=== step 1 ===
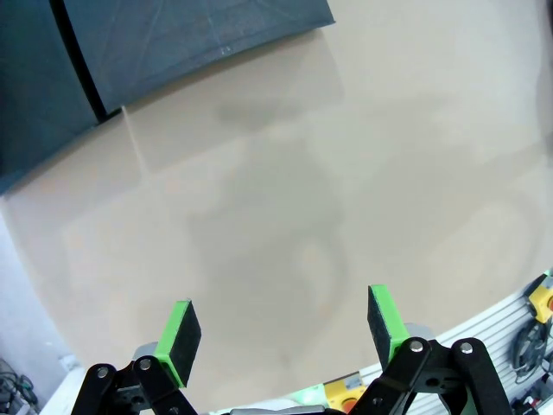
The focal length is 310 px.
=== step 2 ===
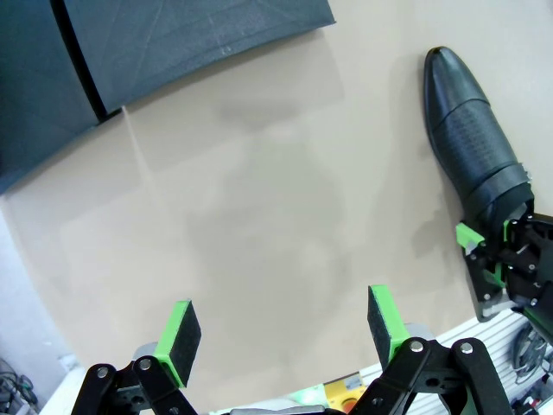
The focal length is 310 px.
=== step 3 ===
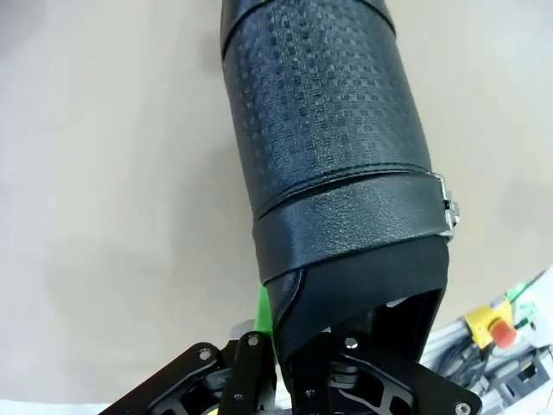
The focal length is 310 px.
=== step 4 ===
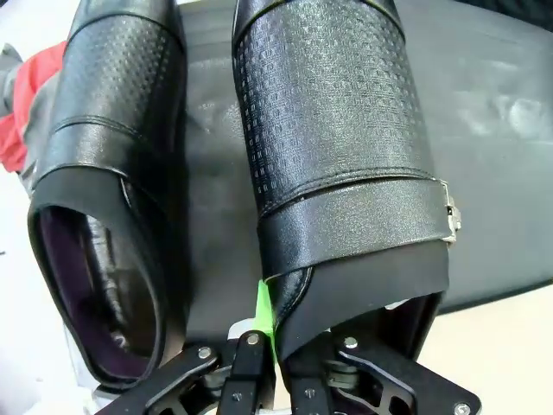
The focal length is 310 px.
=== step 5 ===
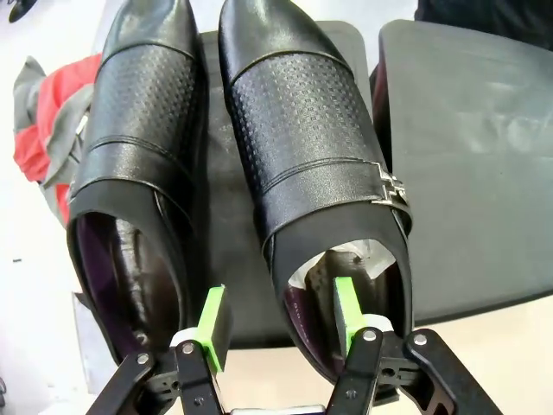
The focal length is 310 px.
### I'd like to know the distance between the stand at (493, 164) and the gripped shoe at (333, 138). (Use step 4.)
Roughly 7.6 inches

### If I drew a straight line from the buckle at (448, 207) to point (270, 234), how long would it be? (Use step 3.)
Roughly 2.6 inches

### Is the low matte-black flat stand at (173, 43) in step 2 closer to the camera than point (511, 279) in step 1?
Yes

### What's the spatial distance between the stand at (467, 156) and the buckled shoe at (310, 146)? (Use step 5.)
Roughly 6.1 inches

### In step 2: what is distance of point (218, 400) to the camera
Roughly 15.2 inches

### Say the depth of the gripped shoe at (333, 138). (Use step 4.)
Roughly 3.7 inches

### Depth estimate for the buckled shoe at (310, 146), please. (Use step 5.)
Roughly 5.9 inches

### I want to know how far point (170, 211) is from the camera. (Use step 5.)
Roughly 6.0 inches

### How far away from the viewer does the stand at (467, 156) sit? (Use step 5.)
Roughly 8.6 inches

